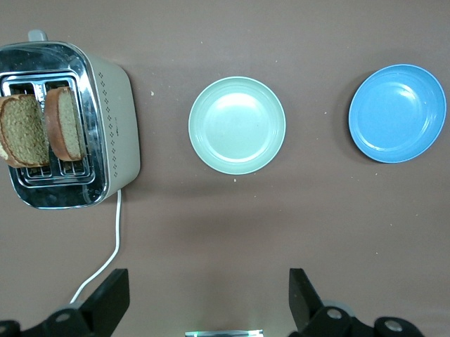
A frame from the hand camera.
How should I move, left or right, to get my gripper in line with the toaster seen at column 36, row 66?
left
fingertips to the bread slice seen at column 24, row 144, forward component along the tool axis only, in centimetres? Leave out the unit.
23.5
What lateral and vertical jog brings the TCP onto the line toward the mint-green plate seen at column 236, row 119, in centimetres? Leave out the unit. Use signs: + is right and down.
+2.9, -13.6
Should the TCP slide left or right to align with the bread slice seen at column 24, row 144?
left
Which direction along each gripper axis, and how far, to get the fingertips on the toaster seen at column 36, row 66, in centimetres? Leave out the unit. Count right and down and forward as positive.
-26.0, -19.2, +23.6
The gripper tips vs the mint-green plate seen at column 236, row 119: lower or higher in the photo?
lower
